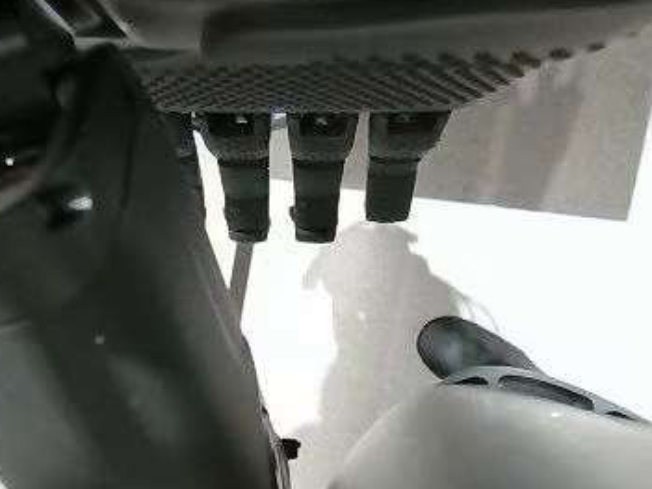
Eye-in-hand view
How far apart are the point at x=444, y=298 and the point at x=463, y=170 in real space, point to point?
144 millimetres
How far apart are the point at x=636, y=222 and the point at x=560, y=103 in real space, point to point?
147 millimetres
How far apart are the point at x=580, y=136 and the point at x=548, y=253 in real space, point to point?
124 millimetres
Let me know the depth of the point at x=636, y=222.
625 millimetres
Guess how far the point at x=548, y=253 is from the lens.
639 millimetres
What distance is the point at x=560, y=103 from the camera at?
654 millimetres
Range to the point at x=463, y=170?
670 millimetres
